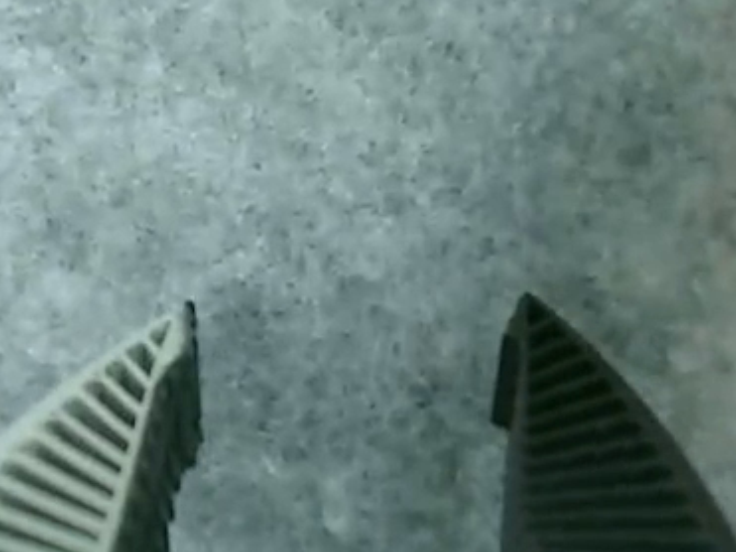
Q: Not the pixel distance, the real one: how far is the spot at pixel (x=510, y=44) from the spot at pixel (x=336, y=151), in millimetres?
A: 30 mm
Q: Along the viewing direction, how far away is the spot at pixel (x=169, y=284), in millimetres?
A: 122 mm
Q: Estimate the camera's range to the spot at pixel (x=336, y=151). Measure in millimetres.
A: 125 mm
Q: When you look at this picture and think about how far things are from the camera, which would you say is nearer, the spot at pixel (x=324, y=386) or the spot at pixel (x=586, y=415)?
A: the spot at pixel (x=586, y=415)
Q: Depth to the spot at pixel (x=246, y=167), please. Measure in millimetres.
A: 122 mm
Q: depth of the spot at pixel (x=510, y=44)
Measure in millimetres.
A: 128 mm
